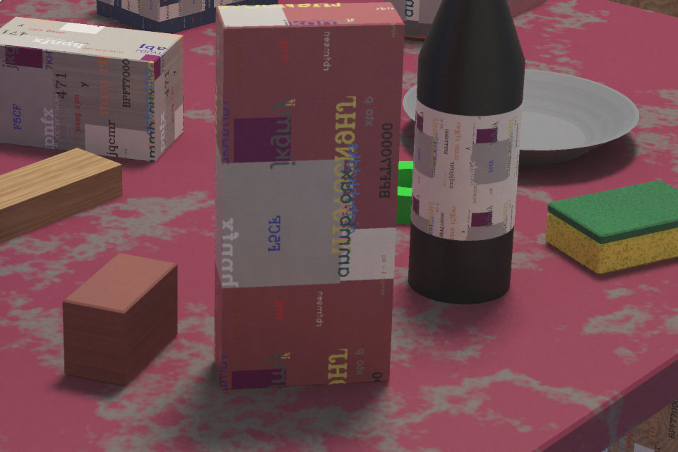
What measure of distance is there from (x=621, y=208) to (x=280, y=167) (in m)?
0.296

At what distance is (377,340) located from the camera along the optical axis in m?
1.071

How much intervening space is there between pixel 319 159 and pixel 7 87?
0.404 metres

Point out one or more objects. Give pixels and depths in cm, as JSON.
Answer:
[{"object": "block", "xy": [120, 319], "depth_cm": 105.2}, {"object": "sponge", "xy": [616, 227], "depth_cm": 121.3}]

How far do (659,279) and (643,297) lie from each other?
0.095 feet

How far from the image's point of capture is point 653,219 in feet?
4.017

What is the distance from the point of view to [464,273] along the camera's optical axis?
1164 mm

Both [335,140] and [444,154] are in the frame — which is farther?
[444,154]

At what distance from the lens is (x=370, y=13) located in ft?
3.332

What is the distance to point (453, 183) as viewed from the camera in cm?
114.3

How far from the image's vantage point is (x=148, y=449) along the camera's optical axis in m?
1.010

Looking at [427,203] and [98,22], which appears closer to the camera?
[427,203]

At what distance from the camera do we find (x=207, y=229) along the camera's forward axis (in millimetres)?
1258

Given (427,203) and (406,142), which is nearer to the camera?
(427,203)

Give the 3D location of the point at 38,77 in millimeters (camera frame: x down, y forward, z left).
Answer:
(-99, 1354, 199)

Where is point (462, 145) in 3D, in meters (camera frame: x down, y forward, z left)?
(-0.044, 1.133, -0.068)

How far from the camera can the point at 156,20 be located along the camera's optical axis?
159.6cm

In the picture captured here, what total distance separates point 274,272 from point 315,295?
2.6cm
